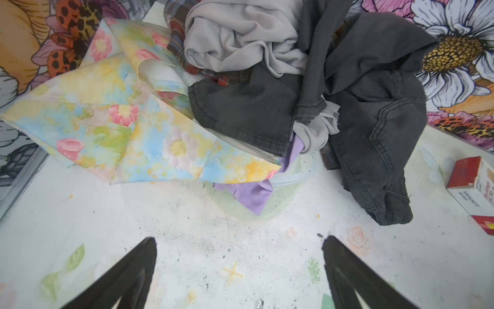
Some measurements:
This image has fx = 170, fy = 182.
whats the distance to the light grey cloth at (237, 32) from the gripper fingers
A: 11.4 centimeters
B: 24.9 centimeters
B
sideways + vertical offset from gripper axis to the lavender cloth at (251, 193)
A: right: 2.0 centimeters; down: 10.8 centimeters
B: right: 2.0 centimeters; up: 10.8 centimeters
A
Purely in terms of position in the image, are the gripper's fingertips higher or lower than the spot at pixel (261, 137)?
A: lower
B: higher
A
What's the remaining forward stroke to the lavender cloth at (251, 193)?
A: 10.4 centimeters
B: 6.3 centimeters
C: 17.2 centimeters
C
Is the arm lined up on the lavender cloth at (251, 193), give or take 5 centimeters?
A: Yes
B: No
B
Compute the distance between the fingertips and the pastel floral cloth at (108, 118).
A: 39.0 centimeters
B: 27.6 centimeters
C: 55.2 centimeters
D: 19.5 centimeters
B
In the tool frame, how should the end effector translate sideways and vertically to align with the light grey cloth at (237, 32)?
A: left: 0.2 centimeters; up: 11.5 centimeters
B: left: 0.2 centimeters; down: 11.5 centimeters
A
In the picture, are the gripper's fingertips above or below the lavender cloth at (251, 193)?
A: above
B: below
B
